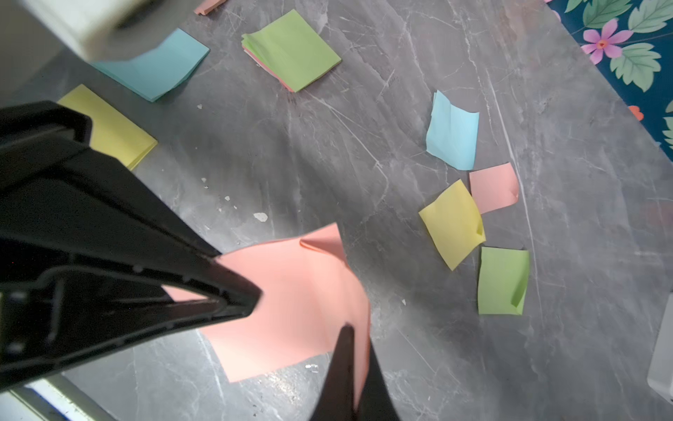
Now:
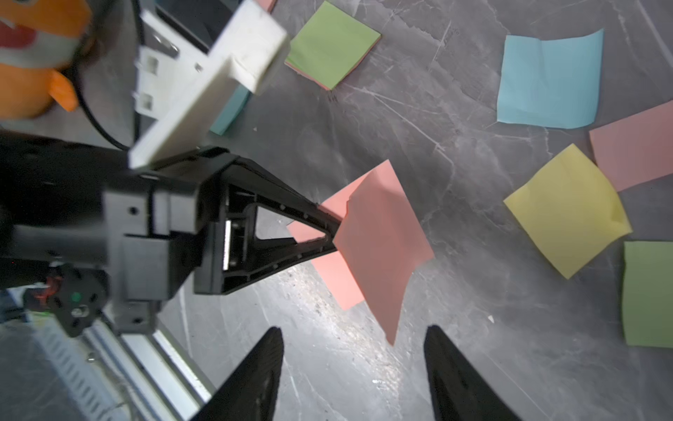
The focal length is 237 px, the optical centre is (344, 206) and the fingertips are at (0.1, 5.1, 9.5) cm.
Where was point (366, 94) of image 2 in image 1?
[324, 106]
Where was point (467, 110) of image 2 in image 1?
[400, 140]
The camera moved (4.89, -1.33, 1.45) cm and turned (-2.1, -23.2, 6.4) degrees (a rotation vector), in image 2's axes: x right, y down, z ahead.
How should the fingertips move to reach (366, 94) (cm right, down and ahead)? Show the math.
Same point in image 1: (324, 106)
Lens distortion: small
Without the rotation = (324, 106) rotated by (2.1, 23.2, -6.4) degrees = (410, 89)
Disparity in x = 410 - 366 = 44 px
Pixels from centre = 410 - 344 = 66 px
Depth = (focal length · move right - pixels from centre · move ahead) / disparity = (237 · 4.89 - 66 · 1.45) / 44 = (1158.93 - 95.7) / 44 = 1063.23 / 44 = 24.2 cm
Right of the camera ≈ 2.2 cm
Down from the camera ≈ -10.6 cm
Offset = (right, down, depth) - fingertips = (2.2, -10.6, 24.2) - (0.1, 5.1, 9.5) = (2.1, -15.7, 14.7) cm
Between the fingers? no
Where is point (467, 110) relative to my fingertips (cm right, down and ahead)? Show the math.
Same point in image 1: (400, 140)
Lens distortion: small
Without the rotation = (400, 140) rotated by (2.1, 23.2, -6.4) degrees = (510, 103)
Disparity in x = 510 - 467 = 43 px
Pixels from centre = 510 - 344 = 166 px
Depth = (focal length · move right - pixels from centre · move ahead) / disparity = (237 · 4.89 - 166 · 1.45) / 43 = (1158.93 - 240.7) / 43 = 918.23 / 43 = 21.4 cm
Right of the camera ≈ 11.1 cm
Down from the camera ≈ -8.0 cm
Offset = (right, down, depth) - fingertips = (11.1, -8.0, 21.4) - (0.1, 5.1, 9.5) = (11.0, -13.1, 11.9) cm
Between the fingers? no
